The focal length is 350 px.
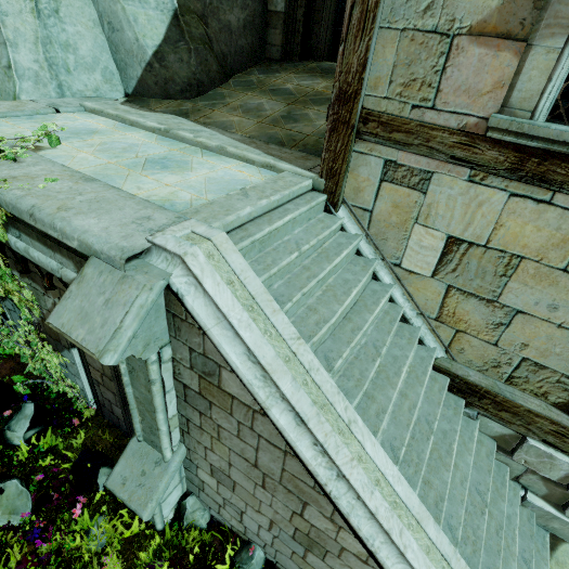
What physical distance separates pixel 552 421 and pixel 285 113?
6.17 metres

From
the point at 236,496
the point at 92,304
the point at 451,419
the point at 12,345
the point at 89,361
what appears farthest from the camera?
the point at 12,345

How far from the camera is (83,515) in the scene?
4.34m

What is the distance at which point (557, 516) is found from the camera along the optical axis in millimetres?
4413

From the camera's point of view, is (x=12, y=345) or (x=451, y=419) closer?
(x=451, y=419)

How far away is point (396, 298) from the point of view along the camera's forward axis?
4593 mm

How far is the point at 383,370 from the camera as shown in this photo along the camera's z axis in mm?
3936

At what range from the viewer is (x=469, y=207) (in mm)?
3704

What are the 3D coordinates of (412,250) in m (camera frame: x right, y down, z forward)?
(1.60, -0.42, 4.27)

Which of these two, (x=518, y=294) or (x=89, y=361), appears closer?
(x=518, y=294)

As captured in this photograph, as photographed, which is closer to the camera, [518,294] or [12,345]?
[518,294]

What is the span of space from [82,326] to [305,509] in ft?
7.92

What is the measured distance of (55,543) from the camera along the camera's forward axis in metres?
4.19

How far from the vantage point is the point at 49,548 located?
4.07 metres

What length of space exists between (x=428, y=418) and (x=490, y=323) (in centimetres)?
138

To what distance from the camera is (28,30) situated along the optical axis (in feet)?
19.7

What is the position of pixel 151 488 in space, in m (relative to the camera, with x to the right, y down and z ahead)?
(-1.45, 2.22, 3.85)

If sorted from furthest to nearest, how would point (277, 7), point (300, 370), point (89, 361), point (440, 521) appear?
point (277, 7) > point (89, 361) > point (440, 521) > point (300, 370)

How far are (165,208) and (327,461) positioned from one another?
262cm

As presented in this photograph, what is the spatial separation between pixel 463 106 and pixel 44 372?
7.09m

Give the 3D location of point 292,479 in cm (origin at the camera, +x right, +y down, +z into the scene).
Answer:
(7, 166, 297)

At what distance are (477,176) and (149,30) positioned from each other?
20.7ft

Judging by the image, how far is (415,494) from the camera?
3110 mm
